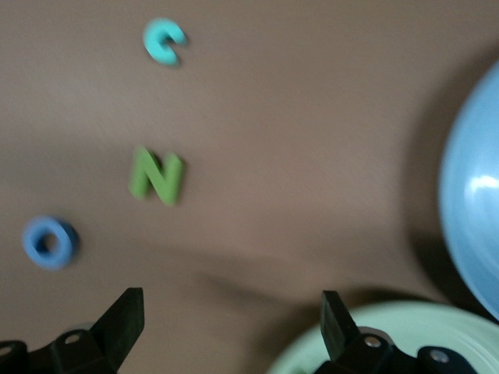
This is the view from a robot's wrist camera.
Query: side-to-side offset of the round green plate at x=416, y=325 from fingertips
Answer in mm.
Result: Right 113 mm.
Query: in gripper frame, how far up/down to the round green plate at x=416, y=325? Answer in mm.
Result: Down 24 mm.
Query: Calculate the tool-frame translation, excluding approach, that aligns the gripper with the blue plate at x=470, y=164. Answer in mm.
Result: Right 143 mm and up 76 mm.
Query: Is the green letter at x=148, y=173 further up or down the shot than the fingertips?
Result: Up.
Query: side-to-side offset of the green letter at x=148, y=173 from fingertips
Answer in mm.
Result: Left 57 mm.
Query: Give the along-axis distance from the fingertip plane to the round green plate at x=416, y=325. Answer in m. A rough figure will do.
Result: 0.02 m.
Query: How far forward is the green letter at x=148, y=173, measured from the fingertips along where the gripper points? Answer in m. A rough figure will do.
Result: 0.04 m.
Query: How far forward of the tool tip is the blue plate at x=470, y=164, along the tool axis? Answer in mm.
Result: 24 mm.
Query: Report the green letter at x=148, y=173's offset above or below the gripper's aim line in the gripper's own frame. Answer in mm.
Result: Up 70 mm.
